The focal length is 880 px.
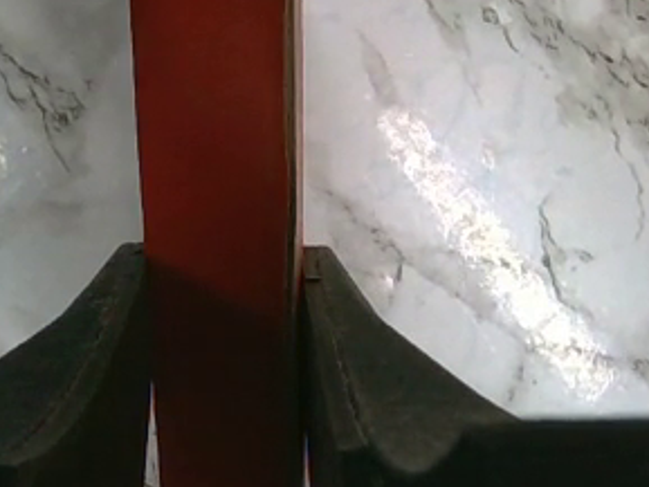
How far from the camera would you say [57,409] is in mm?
82

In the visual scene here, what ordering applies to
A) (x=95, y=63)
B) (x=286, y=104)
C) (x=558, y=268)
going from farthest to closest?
1. (x=558, y=268)
2. (x=95, y=63)
3. (x=286, y=104)

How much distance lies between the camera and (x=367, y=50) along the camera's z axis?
0.217 meters

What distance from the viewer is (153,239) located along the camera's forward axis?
132 mm

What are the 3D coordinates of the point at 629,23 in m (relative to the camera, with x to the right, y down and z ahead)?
(0.077, -0.056, 0.224)

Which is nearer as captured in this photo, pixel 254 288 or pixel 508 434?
pixel 508 434

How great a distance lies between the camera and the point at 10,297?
0.219m

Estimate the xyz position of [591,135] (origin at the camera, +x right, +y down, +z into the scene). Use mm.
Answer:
(68, -28, 228)

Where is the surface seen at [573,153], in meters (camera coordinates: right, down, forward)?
(0.063, -0.023, 0.228)

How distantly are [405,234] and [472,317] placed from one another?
0.092ft

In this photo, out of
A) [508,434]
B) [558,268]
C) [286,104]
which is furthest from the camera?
[558,268]

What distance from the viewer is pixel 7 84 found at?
0.686ft

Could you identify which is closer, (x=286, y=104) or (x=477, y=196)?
(x=286, y=104)

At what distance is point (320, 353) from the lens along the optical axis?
0.329ft

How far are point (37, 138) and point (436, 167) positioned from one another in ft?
0.329

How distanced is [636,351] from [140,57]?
0.168 m

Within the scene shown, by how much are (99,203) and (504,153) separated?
4.04 inches

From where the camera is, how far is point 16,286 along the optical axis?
0.218 meters

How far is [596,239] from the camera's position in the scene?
9.18 inches

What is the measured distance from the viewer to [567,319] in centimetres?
23.6

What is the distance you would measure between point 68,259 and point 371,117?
84 millimetres

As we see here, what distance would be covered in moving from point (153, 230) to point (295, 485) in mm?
46

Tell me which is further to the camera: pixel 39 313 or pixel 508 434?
pixel 39 313
